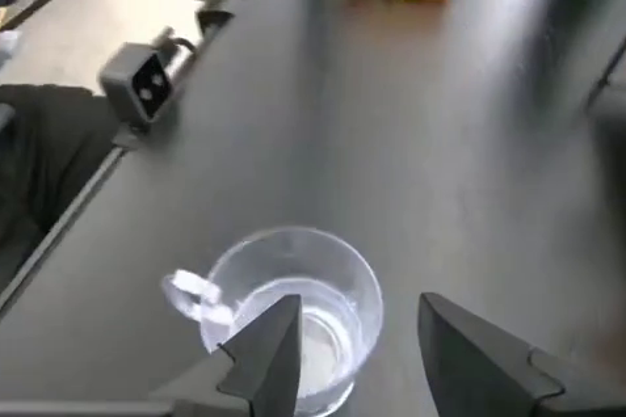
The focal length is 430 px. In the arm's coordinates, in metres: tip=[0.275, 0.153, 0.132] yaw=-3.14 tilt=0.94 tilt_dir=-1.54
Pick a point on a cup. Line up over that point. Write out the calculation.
Cup: at (288, 261)
Going straight down, the gripper lands at: (351, 414)
Offset right in the picture ≈ -0.028 m
Offset up in the picture ≈ 0.052 m
Picture right, in the arm's axes = (cos(yaw), sin(yaw)) = (cos(-3.14), sin(-3.14)) = (-1.000, -0.002)
Picture up, in the arm's axes = (-sin(yaw), cos(yaw)) = (0.002, -1.000)
Move = offset right × picture right + offset up × picture up = -0.028 × (-1.000, -0.002) + 0.052 × (0.002, -1.000) = (0.028, -0.052) m
Goal = tip + move = (0.275, 0.153) + (0.028, -0.052) = (0.303, 0.101) m
Length of the move = √(0.028² + (-0.052)²) = 0.059 m
Lined up to begin with (within 0.02 m)? 0.059 ≥ 0.02, so no
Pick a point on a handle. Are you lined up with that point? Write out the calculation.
Handle: at (187, 287)
Going straight down, the gripper lands at: (351, 414)
Offset right in the picture ≈ -0.068 m
Offset up in the picture ≈ 0.035 m
Picture right, in the arm's axes = (cos(yaw), sin(yaw)) = (cos(-3.14), sin(-3.14)) = (-1.000, -0.002)
Picture up, in the arm's axes = (-sin(yaw), cos(yaw)) = (0.002, -1.000)
Move = offset right × picture right + offset up × picture up = -0.068 × (-1.000, -0.002) + 0.035 × (0.002, -1.000) = (0.068, -0.035) m
Goal = tip + move = (0.275, 0.153) + (0.068, -0.035) = (0.343, 0.118) m
Length of the move = √(0.068² + (-0.035)²) = 0.076 m
Lined up (within 0.02 m)? 0.076 ≥ 0.02, so no
